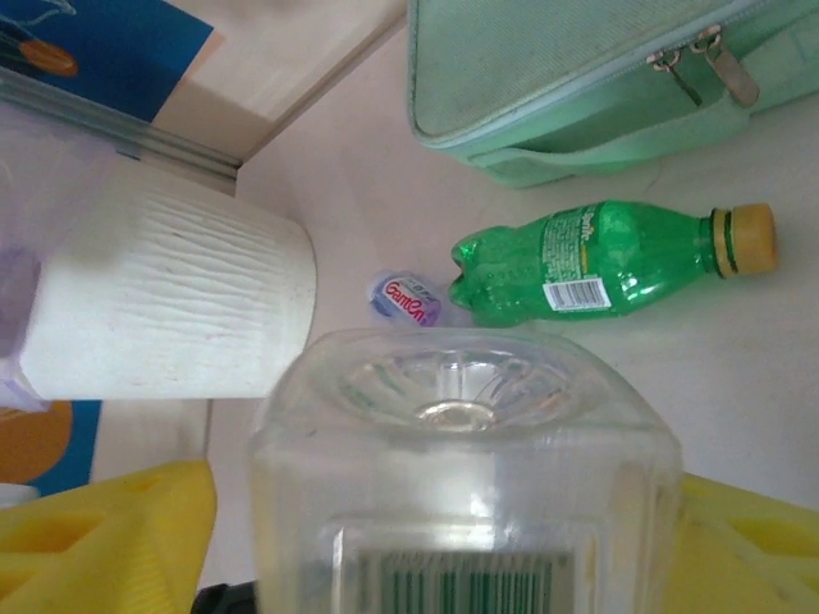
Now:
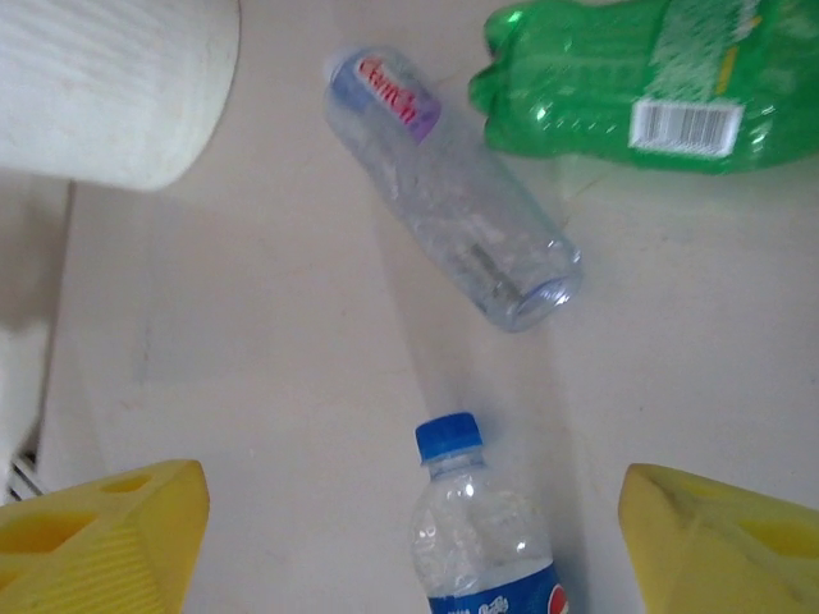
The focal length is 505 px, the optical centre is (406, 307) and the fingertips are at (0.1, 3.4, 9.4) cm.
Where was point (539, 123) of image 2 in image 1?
[496, 306]
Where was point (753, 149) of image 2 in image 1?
[627, 298]
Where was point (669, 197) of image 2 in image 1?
[612, 334]
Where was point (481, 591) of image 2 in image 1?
out of view
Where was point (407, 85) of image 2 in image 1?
[417, 295]
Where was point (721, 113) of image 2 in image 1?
[592, 283]
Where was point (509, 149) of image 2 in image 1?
[488, 324]
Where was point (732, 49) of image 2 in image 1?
[583, 246]
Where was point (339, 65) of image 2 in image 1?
[375, 289]
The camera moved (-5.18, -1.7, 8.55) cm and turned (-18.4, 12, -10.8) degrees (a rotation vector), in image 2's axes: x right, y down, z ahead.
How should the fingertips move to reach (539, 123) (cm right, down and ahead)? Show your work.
In image 1: (496, 306)
Lens distortion: small
Corrected for the turn = (496, 306) rotated by (18.4, -12, 10.8) degrees = (405, 147)
Parallax in x = 405 - 539 = -134 px
Pixels from centre = 405 - 406 = -1 px
Depth = (focal length * move right - pixels from centre * move ahead) / parallax = (505 * (-5.18) - (-1) * 8.55) / (-134) = (-2615.9 - (-8.55)) / (-134) = -2607.35 / (-134) = 19.5 cm
Right of the camera = (x - centre x) * depth / focal length = (539 - 406) * 19.5 / 505 = 5.1 cm
Down from the camera = (y - centre y) * depth / focal length = (123 - 307) * 19.5 / 505 = -7.1 cm
Offset = (right, down, depth) - fingertips = (5.1, -7.1, 19.5) - (0.1, 3.4, 9.4) = (5.0, -10.5, 10.1) cm
Would the fingertips close on that exact spot? no
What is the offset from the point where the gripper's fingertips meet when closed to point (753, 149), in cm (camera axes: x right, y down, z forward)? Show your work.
In image 1: (627, 298)
Lens distortion: small
Corrected for the turn = (627, 298) rotated by (18.4, -12, 10.8) degrees = (530, 168)
Parallax in x = 530 - 753 = -223 px
Pixels from centre = 530 - 406 = 124 px
Depth = (focal length * move right - pixels from centre * move ahead) / parallax = (505 * (-5.18) - 124 * 8.55) / (-223) = (-2615.9 - 1060.2) / (-223) = -3676.1 / (-223) = 16.5 cm
Right of the camera ≈ 11.5 cm
Down from the camera ≈ -5.2 cm
Offset = (right, down, depth) - fingertips = (11.5, -5.2, 16.5) - (0.1, 3.4, 9.4) = (11.4, -8.6, 7.1) cm
Would the fingertips close on that exact spot? no
